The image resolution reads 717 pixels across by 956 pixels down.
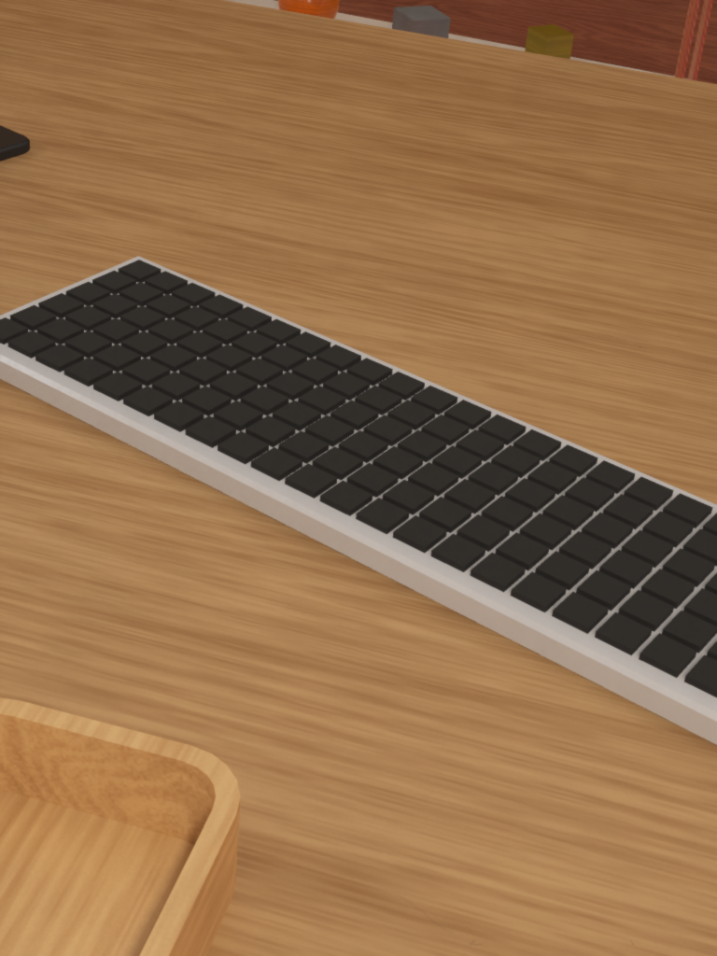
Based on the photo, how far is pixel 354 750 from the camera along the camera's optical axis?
20.90 inches

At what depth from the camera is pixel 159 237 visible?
2.857ft

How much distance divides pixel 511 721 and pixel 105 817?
15.3 cm

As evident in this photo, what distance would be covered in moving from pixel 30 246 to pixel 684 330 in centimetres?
36.9

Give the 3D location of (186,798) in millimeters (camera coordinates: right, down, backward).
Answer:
(-55, 102, -475)

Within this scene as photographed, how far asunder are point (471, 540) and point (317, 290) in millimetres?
259

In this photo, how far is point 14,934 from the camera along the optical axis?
1.473 ft

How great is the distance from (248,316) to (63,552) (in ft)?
0.65

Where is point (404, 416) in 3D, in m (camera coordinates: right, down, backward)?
(0.021, -0.028, -0.692)

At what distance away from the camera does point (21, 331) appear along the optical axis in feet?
2.39

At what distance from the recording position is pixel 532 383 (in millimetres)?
764

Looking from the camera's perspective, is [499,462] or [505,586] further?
[499,462]

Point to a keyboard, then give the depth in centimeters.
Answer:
[393, 476], 64.9 centimeters

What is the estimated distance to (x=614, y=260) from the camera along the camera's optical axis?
898 millimetres

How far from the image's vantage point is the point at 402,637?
586mm

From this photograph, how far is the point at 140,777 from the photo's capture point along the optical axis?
47.6cm

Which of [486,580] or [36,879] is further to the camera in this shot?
[486,580]

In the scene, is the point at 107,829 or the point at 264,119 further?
the point at 264,119
